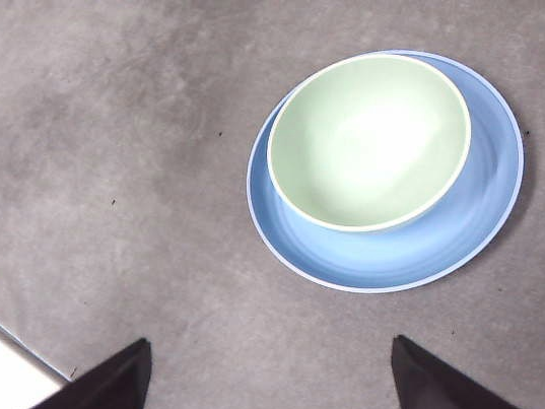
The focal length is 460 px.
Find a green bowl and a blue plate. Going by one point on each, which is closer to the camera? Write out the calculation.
Green bowl: at (369, 142), depth ~ 37.6 cm
Blue plate: at (408, 256), depth ~ 33.1 cm
Compare the depths: 33.1 < 37.6
Closer: blue plate
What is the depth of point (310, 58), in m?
0.428
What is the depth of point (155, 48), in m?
0.494
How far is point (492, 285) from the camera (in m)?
0.311
